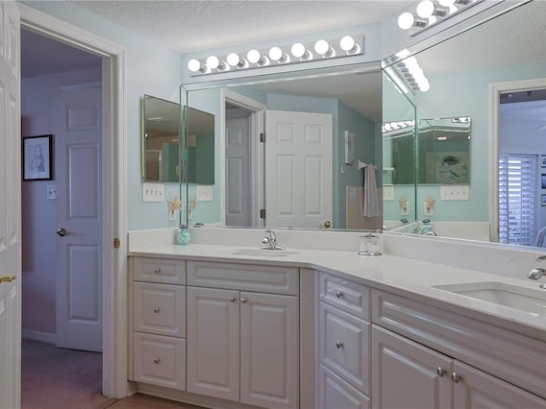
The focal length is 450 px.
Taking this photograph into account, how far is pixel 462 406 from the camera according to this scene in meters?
1.32

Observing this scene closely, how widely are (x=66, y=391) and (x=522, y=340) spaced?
8.42ft

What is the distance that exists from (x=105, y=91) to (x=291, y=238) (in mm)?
1424

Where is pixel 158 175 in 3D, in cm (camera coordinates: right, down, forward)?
(-75, -19, 294)

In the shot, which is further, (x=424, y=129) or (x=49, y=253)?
(x=49, y=253)

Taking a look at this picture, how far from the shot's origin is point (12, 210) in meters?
1.76

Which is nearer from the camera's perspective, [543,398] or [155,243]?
[543,398]

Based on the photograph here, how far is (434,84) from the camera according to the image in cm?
219

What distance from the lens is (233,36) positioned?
9.38 ft

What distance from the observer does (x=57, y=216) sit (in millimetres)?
3529

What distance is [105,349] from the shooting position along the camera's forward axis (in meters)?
2.66

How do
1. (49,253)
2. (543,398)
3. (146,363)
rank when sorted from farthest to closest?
(49,253) → (146,363) → (543,398)

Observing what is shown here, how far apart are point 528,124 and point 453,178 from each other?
0.47 meters

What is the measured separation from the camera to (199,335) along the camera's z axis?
2.48m

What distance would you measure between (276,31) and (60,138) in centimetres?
194

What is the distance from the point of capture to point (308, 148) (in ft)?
9.34

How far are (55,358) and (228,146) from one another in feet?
6.55

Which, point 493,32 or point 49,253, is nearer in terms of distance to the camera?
point 493,32

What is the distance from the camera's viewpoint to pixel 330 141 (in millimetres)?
2778

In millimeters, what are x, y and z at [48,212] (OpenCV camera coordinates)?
(-1835, 67, 3678)

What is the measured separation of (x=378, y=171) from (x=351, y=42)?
77cm

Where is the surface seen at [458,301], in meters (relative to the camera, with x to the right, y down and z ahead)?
(0.55, 0.29, 1.34)

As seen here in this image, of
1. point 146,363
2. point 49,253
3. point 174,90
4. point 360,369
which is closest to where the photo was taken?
point 360,369
